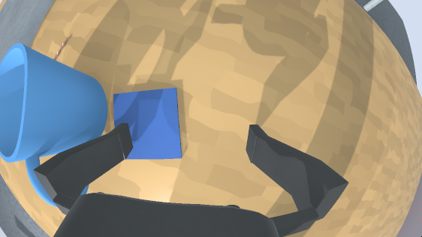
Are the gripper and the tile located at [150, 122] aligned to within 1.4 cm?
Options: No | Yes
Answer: No
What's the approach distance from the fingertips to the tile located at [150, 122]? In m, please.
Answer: 0.011 m
